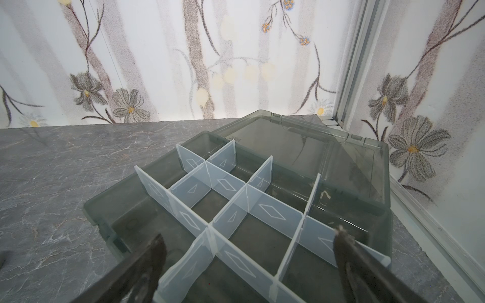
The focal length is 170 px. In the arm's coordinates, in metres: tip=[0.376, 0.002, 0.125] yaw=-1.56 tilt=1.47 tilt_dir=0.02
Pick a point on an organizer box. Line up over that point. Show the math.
Organizer box: at (105, 209)
Where the gripper would land: below the picture
Error right in the picture ~ -0.183 m
Error up in the picture ~ 0.089 m
Picture right, in the arm's axes = (cos(yaw), sin(yaw)) = (cos(-1.56), sin(-1.56)) = (0.011, -1.000)
Picture up, in the arm's axes = (-sin(yaw), cos(yaw)) = (1.000, 0.011)
Move = error right * picture right + error up * picture up = -0.183 * (0.011, -1.000) + 0.089 * (1.000, 0.011) = (0.087, 0.184) m
Goal = tip + move = (0.376, 0.002) + (0.087, 0.184) = (0.463, 0.186) m
Length of the move = sqrt(0.087**2 + 0.184**2) = 0.204 m
Lined up to begin with (within 0.02 m)? 0.204 >= 0.02, so no
